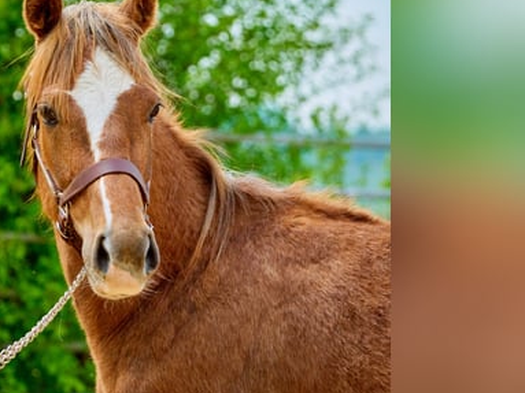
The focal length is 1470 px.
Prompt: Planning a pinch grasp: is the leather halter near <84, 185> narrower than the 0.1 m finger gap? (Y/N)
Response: N

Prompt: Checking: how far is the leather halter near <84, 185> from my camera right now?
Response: 2.74 m

